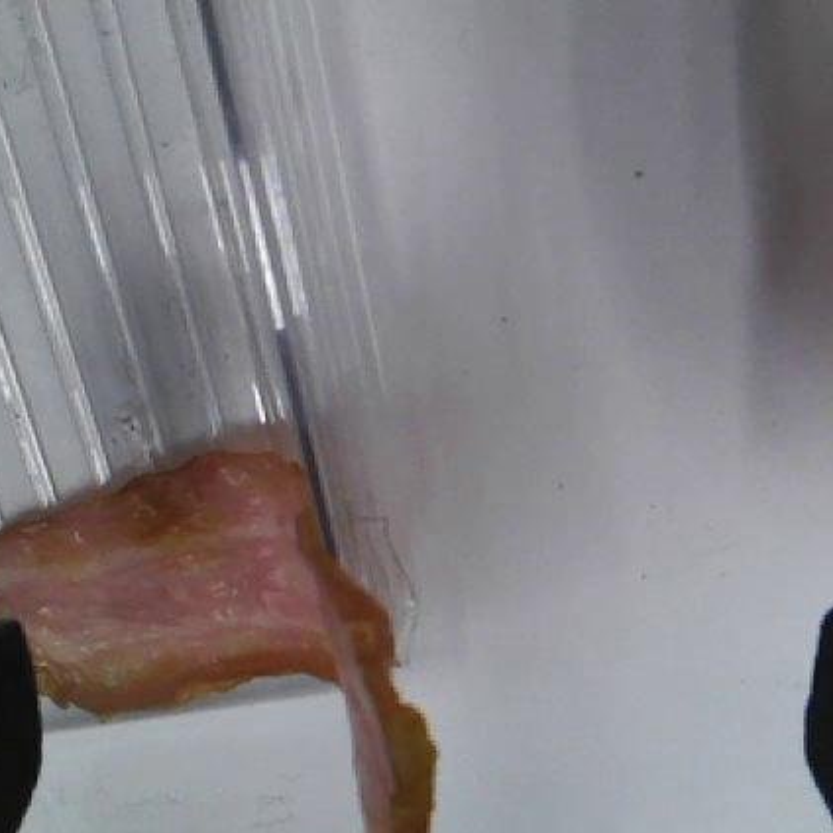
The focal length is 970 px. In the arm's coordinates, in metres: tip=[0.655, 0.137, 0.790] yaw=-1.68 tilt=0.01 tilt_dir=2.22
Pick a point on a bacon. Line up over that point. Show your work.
Bacon: pixel (175, 588)
Where the gripper would land: (421, 683)
Offset right in the picture ≈ -0.043 m
Offset up in the picture ≈ -0.017 m (measured parallel to the ground, though from here the point appears above the landing spot)
Picture right, in the arm's axes = (cos(yaw), sin(yaw)) = (cos(-1.68), sin(-1.68)) = (-0.109, -0.994)
Picture up, in the arm's axes = (-sin(yaw), cos(yaw)) = (0.994, -0.109)
Move = offset right * picture right + offset up * picture up = -0.043 * (-0.109, -0.994) + (-0.017) * (0.994, -0.109) = (-0.012, 0.045) m
New position = tip + move = (0.655, 0.137) + (-0.012, 0.045) = (0.643, 0.182) m
Distance to move = sqrt((-0.012)^2 + 0.045^2) = 0.047 m
Lined up before the move (within 0.02 m)? 0.047 >= 0.02, so no
